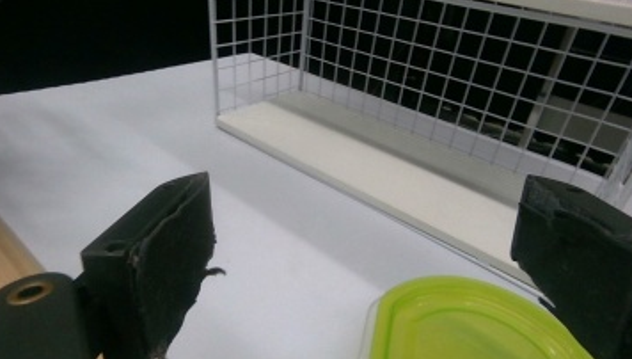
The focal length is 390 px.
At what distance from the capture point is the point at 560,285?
0.077 m

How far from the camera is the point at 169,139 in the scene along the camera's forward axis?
17.23 inches

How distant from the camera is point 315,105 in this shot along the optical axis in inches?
20.97

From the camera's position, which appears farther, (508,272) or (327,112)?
(327,112)

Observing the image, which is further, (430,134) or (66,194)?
(430,134)

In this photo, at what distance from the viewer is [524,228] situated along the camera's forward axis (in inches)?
3.41

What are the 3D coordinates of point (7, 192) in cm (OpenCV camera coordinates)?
(-26.3, 1.1, 33.3)

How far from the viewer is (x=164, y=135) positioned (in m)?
0.444

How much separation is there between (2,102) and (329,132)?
400 millimetres

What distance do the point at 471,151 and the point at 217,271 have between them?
1.093ft

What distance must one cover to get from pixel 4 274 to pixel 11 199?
2.83 inches

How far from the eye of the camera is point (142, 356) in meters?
0.067

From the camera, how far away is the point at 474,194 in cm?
37.8

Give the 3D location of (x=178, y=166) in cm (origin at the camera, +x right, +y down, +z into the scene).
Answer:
(-13.9, -1.4, 39.4)

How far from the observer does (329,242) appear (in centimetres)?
31.8

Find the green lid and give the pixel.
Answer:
(473,338)

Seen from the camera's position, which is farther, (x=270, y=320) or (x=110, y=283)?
(x=270, y=320)

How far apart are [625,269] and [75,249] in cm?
32.0
